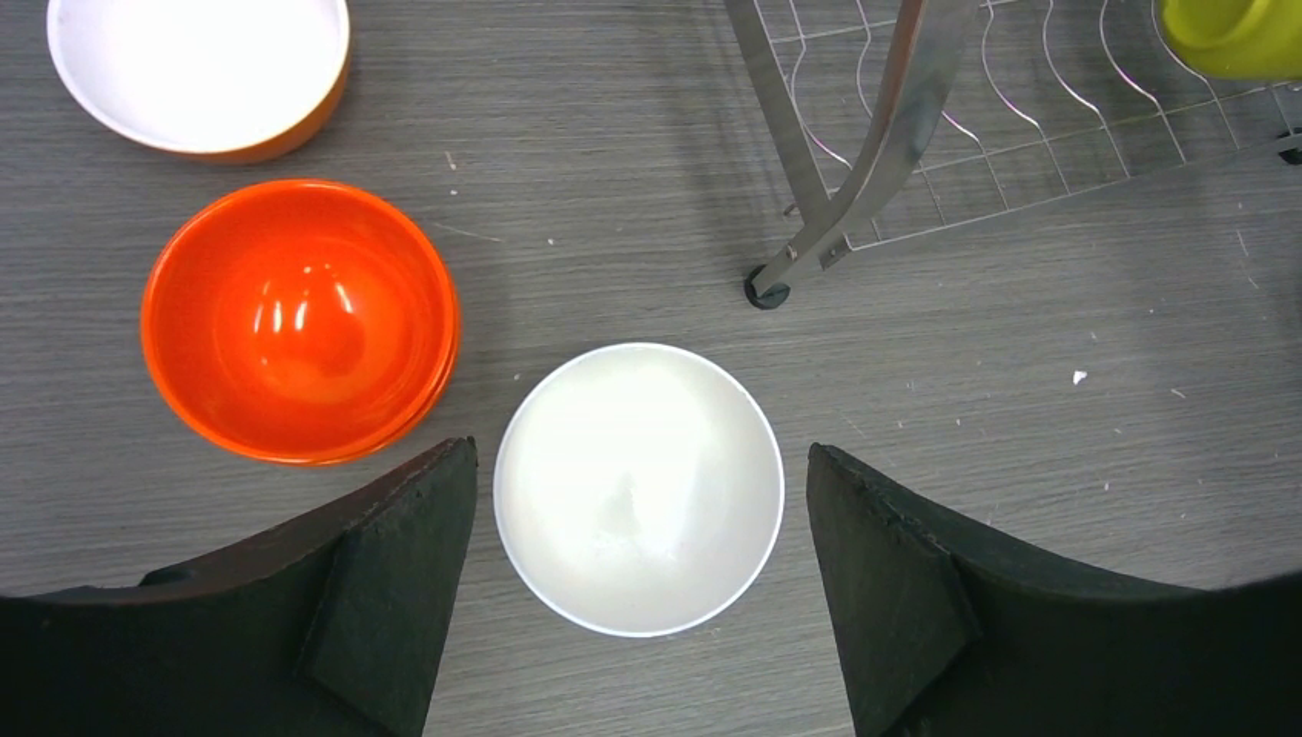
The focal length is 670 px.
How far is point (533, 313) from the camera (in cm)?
33.6
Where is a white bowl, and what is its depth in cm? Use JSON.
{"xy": [639, 461], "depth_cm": 31.3}
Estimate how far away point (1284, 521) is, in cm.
38.1
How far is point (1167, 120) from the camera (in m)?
0.41
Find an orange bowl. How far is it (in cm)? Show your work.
Location: (300, 313)
Endpoints: (300, 180), (300, 462)
Size in pixels = 462 - 180 = 282 px
Physical size ≈ 11.0 cm
Distance = focal length · physical size / size in pixels = 670 · 11.0 / 282 = 26.1 cm
